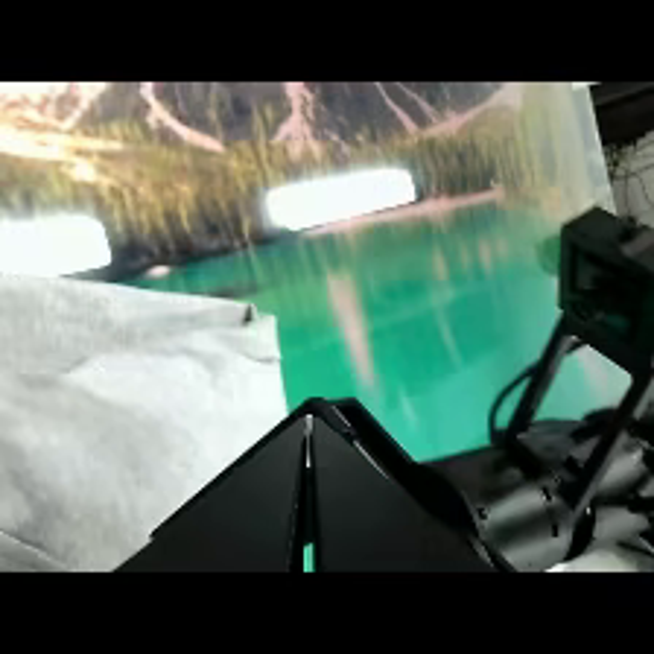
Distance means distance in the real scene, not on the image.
Prompt: Straight-line distance, the point at (x=33, y=144) to the point at (x=459, y=164)? Round it. Reply in plain English.
Response: A straight line from the point at (x=33, y=144) to the point at (x=459, y=164) would be 50 cm long.

Prompt: Give me the direct distance from the point at (x=223, y=159) to the point at (x=366, y=185). Round it. Reply in plain English.
Response: The segment joining the point at (x=223, y=159) and the point at (x=366, y=185) has a length of 17 cm.

Prompt: What's the 3D distance the point at (x=144, y=252) to the point at (x=176, y=191)? Round it. Reply in plain English.
Response: A straight line from the point at (x=144, y=252) to the point at (x=176, y=191) would be 6 cm long.

